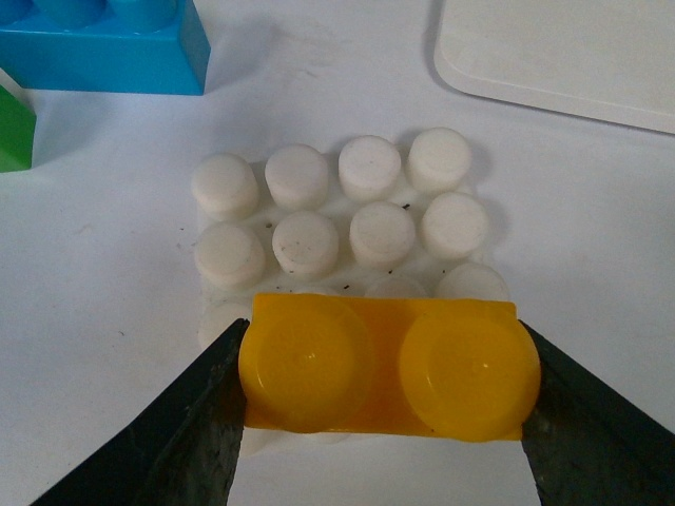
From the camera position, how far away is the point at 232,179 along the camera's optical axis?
173mm

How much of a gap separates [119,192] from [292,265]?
9.8cm

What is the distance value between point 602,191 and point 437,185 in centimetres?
9.2

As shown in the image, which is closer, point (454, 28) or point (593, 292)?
point (593, 292)

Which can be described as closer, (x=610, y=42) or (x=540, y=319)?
(x=540, y=319)

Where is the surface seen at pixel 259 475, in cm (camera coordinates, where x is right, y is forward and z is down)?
(-2.9, 16.2, 8.4)

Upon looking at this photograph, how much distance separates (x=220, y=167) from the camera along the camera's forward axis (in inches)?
6.90

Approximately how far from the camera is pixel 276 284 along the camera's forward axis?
17.1 centimetres

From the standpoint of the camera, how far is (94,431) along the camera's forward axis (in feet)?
0.543

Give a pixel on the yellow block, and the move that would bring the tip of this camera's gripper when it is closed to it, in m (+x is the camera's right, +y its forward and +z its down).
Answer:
(385,364), offset (0.000, -0.014, 0.004)

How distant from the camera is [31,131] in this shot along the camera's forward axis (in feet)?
0.666

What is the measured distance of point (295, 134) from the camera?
210mm

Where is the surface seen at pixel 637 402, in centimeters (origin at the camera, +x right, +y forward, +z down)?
(12.7, 17.6, 6.0)

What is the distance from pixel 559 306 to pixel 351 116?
0.134 meters

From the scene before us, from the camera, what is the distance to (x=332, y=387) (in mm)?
77

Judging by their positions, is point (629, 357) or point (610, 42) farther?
point (610, 42)

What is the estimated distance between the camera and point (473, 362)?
0.077m

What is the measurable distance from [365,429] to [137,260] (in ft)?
0.467
